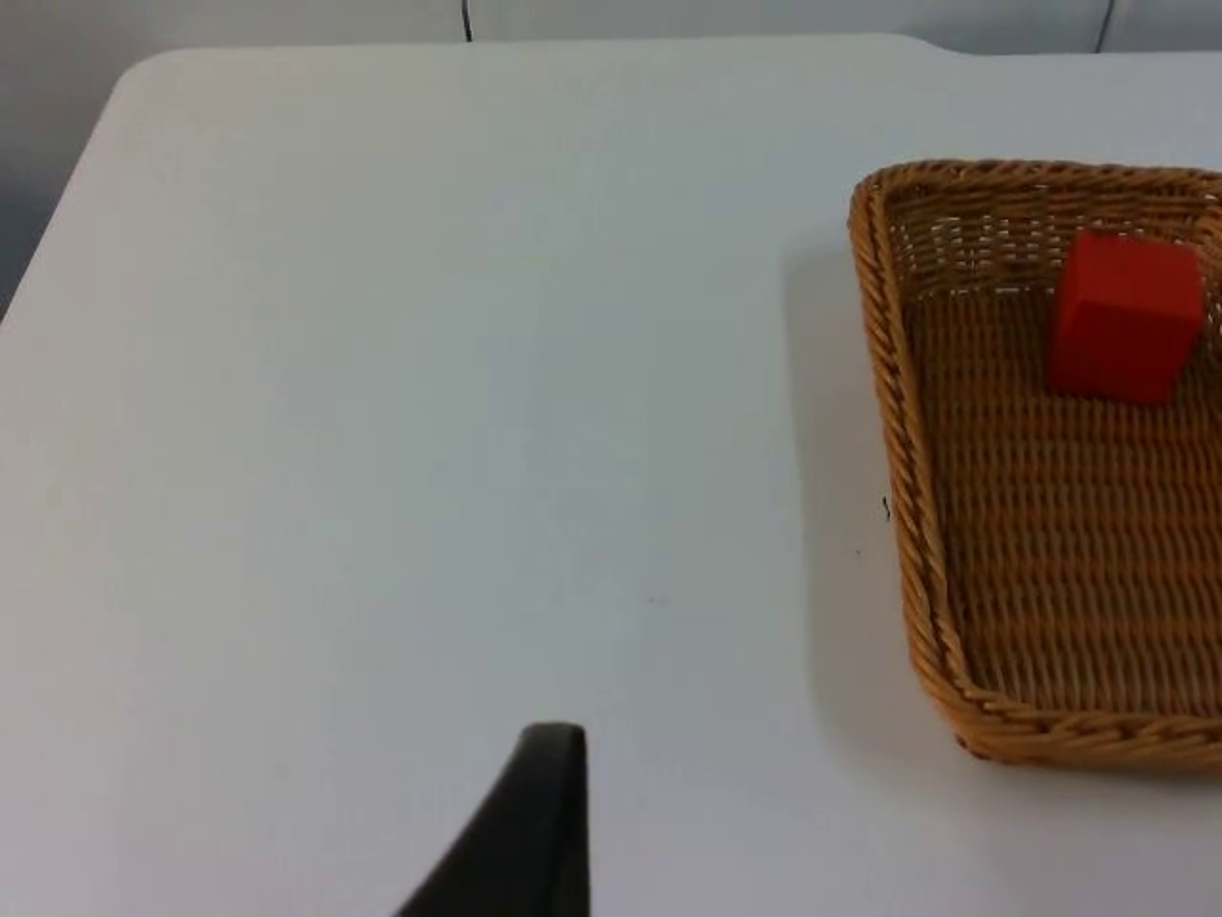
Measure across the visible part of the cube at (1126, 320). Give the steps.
Physical span ≈ 6.8 cm
Edges: (1113, 399), (1141, 237)
Span in the image = √((1141 - 1113)² + (399 - 237)²) = 164 px
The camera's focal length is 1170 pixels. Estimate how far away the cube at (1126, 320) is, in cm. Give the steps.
Distance = focal length × physical span / span in the image = 1170 × 6.8 / 164 = 48.5 cm
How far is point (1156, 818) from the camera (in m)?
0.407
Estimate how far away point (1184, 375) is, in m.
0.522
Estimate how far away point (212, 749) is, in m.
0.429
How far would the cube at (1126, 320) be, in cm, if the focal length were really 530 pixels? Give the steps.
Distance = focal length × physical span / span in the image = 530 × 6.8 / 164 = 22.0 cm
